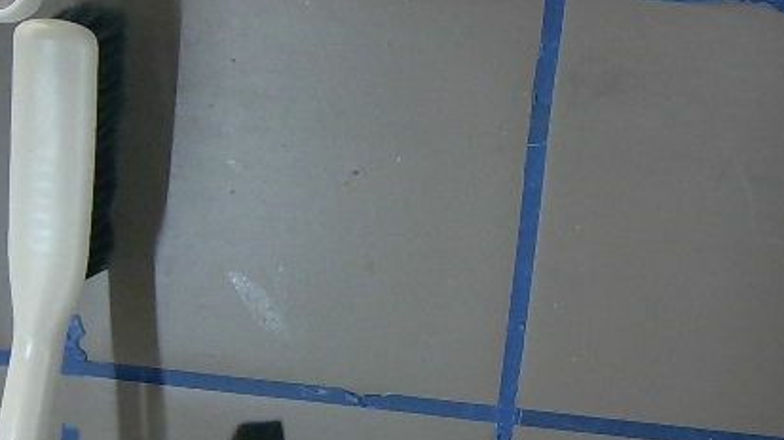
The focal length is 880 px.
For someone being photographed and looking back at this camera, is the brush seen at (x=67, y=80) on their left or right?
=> Right
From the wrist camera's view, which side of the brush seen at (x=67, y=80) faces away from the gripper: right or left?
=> Left
